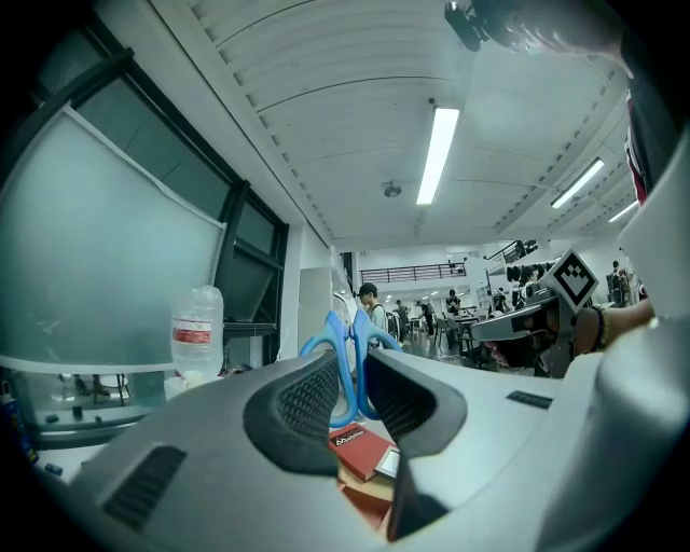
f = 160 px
Taking the point at (305, 335) as the closer one, how much farther is the point at (430, 288)? Answer: 2.62 m
Taking the point at (412, 208) as the closer one, how much farther is the point at (361, 226)? Answer: 0.55 m
Taking the point at (220, 259) as the closer one, how much farther is the point at (453, 212)? Answer: 1.16 m
